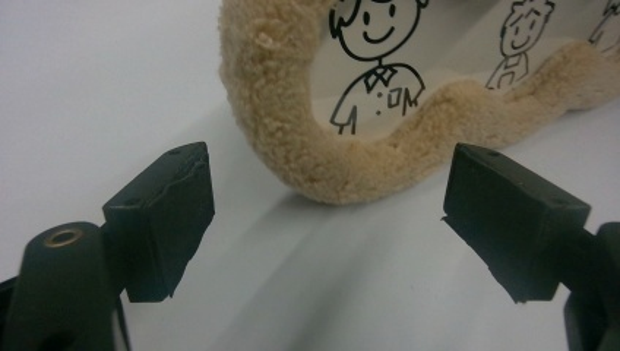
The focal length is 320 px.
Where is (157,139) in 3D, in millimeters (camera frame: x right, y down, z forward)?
(-84, -20, 174)

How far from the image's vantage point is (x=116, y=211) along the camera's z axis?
66 millimetres

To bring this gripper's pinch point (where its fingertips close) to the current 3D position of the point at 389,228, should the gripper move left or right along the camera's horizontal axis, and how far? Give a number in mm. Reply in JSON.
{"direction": "right", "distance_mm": 33}

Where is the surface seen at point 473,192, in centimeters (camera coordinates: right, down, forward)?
(4.4, 0.4, 8.6)

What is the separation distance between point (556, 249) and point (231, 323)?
0.359ft

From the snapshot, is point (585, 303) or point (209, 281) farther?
point (209, 281)

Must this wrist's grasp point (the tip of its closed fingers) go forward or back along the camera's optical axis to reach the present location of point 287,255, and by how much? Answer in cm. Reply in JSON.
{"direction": "forward", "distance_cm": 3.4}

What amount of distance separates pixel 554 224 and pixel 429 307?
80 millimetres

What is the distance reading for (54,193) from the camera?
0.151 meters

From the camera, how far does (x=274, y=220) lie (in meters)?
0.151

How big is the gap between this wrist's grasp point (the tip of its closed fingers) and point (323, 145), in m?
0.018

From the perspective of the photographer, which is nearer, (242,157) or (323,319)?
(323,319)

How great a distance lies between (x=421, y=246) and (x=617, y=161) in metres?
0.143

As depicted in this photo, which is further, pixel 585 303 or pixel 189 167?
pixel 189 167

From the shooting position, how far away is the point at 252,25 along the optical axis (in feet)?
0.295

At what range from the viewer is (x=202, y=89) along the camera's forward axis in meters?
0.200

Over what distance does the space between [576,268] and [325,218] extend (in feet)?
0.330

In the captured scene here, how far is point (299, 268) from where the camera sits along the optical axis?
0.138 metres

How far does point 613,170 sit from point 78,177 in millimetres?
293

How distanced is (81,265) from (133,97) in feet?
0.534

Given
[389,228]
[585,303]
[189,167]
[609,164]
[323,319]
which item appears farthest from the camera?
[609,164]

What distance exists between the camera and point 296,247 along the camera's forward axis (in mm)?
144

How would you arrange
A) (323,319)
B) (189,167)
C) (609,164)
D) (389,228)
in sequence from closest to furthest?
(189,167)
(323,319)
(389,228)
(609,164)

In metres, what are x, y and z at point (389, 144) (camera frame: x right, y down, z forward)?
(0.037, -0.015, 0.147)

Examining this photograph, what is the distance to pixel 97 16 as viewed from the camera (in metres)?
0.241

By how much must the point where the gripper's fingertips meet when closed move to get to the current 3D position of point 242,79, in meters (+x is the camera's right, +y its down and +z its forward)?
(-0.026, -0.026, -0.007)

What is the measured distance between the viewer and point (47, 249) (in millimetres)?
62
